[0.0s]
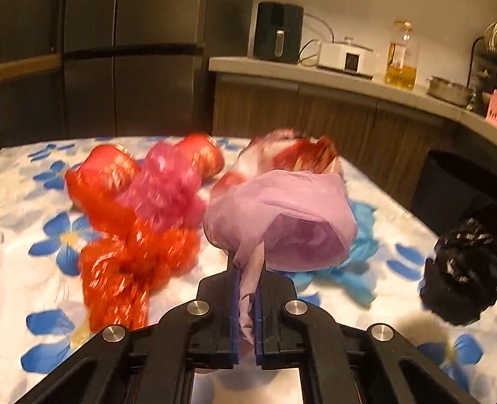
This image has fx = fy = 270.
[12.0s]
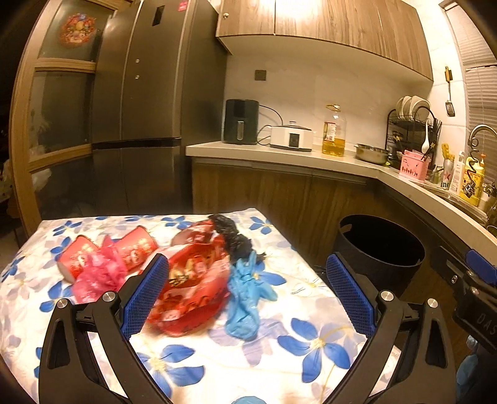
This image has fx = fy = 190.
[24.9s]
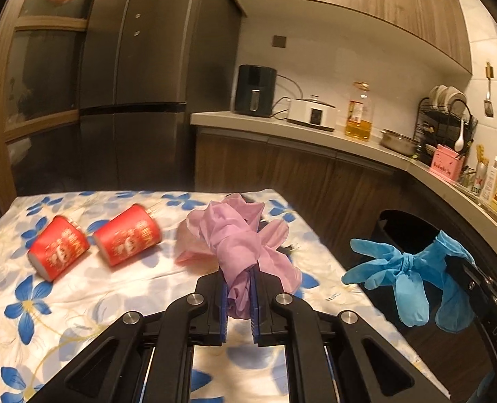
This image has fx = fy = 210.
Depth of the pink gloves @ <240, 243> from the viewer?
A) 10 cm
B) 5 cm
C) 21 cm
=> A
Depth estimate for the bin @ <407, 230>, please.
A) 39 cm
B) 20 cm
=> A
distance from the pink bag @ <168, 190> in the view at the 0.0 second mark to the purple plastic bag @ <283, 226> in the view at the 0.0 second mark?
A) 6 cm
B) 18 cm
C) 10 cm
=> B
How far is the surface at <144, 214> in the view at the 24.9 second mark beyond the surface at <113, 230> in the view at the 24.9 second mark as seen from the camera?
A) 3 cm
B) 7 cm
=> A
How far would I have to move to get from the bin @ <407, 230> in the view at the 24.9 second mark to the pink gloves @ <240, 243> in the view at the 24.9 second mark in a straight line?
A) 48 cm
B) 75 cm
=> A
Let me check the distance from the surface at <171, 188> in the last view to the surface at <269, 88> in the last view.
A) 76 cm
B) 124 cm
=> A
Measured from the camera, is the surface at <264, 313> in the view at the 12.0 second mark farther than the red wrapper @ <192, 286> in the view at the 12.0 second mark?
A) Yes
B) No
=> A
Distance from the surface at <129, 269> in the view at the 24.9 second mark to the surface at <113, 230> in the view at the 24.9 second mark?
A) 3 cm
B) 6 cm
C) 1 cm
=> B
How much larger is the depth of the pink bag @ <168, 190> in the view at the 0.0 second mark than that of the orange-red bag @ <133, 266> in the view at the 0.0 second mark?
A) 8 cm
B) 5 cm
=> A
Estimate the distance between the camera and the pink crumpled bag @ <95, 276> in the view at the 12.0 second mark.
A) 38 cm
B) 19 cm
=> B
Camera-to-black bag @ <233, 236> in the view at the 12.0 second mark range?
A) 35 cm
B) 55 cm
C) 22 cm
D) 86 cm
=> A
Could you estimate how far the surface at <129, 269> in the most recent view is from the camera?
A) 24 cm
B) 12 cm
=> A
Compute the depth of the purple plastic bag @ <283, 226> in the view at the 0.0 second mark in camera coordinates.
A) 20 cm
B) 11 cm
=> B
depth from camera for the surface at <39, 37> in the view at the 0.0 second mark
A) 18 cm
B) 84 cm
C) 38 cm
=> B
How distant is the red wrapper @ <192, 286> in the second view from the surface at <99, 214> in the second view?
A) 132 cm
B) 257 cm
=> A
